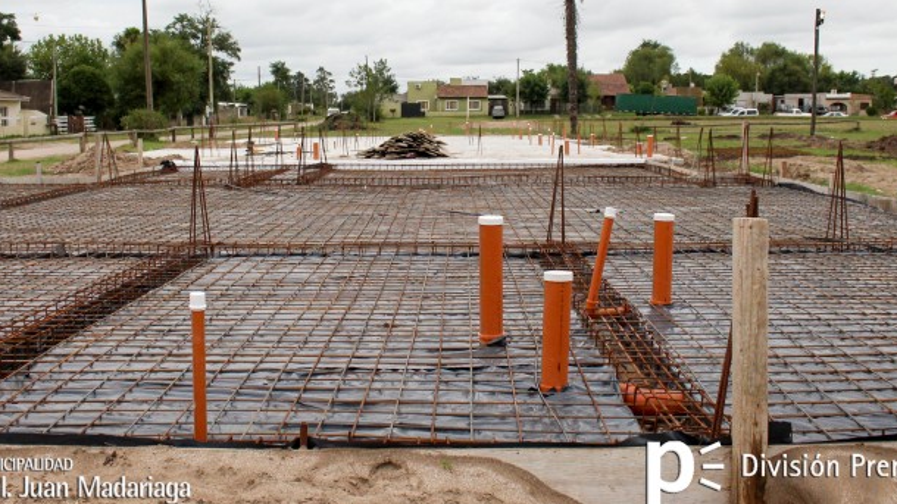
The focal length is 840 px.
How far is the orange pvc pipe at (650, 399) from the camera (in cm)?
368.8
